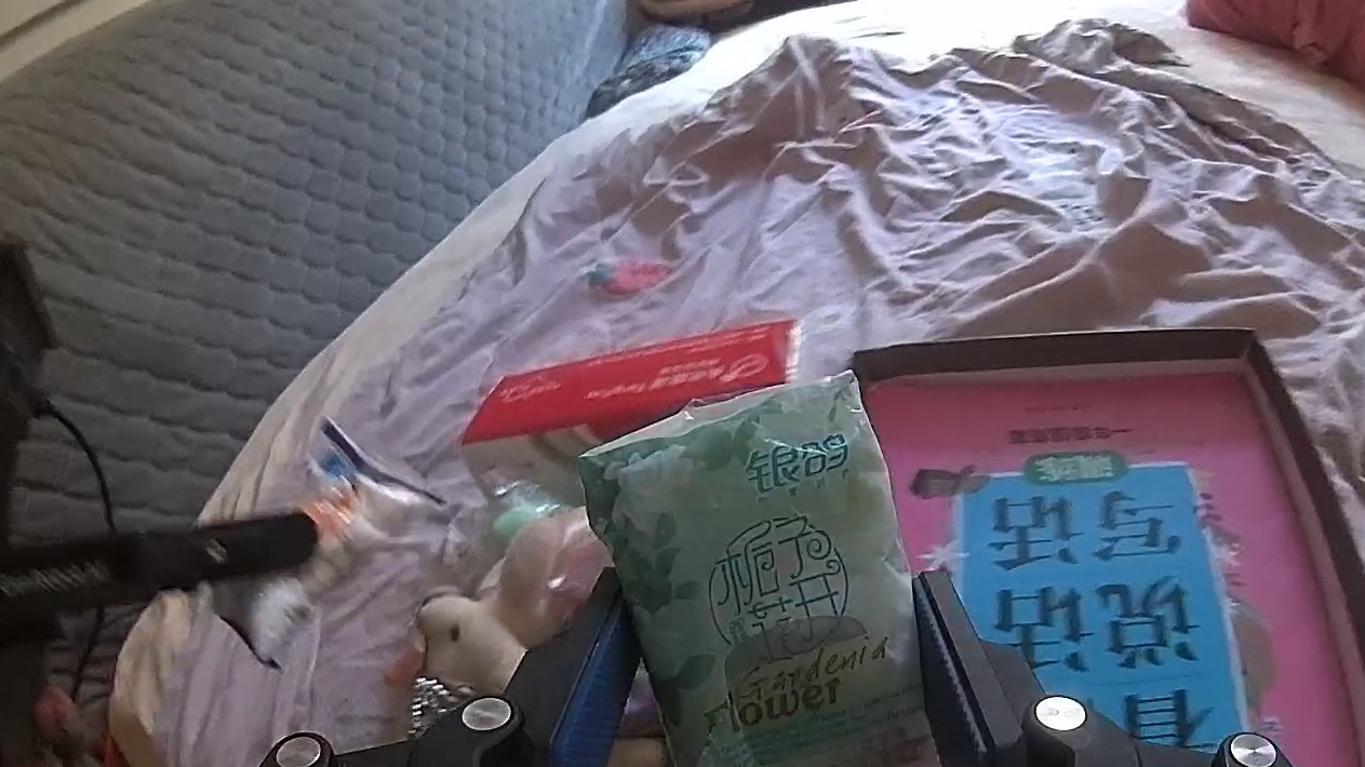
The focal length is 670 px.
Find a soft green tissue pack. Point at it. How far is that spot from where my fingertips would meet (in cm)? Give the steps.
Where the fingertips would meet: at (786, 596), depth ≈ 12.9 cm
Soft green tissue pack: at (762, 592), depth ≈ 10.3 cm
Ahead = object depth - fingertip depth = 10.3 - 12.9 = -2.6 cm
Right of the fingertips ≈ -0.4 cm
Down from the fingertips ≈ -0.8 cm
Distance = √(ahead² + right² + down²) = √((-2.6)² + (-0.4)² + (-0.8)²) = 2.7 cm
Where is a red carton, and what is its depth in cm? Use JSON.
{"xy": [632, 376], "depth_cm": 31.3}
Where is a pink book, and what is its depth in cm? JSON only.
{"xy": [1097, 592], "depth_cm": 24.2}
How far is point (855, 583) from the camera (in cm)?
10.5
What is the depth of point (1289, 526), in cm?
22.9
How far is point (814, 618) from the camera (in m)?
0.10
